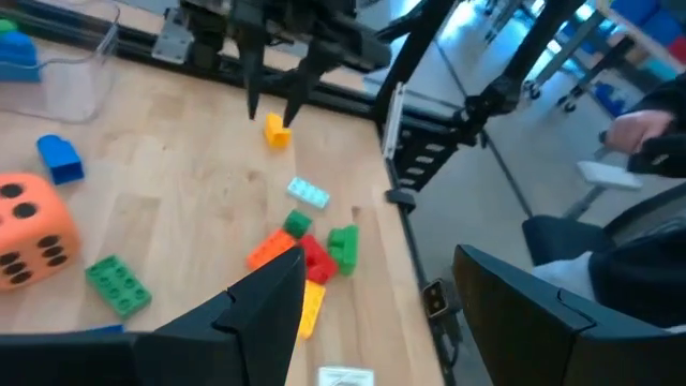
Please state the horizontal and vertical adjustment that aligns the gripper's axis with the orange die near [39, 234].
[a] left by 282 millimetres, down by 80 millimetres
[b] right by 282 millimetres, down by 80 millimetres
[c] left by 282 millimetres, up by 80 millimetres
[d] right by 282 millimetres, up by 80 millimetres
a
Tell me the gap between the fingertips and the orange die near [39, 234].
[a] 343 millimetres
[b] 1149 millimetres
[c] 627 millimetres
a
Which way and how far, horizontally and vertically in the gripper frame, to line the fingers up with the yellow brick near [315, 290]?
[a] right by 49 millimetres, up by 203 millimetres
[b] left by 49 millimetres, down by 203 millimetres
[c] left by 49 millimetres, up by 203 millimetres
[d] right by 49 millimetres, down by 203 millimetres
b
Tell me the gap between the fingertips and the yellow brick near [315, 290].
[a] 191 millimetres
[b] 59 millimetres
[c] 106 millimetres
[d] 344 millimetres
d
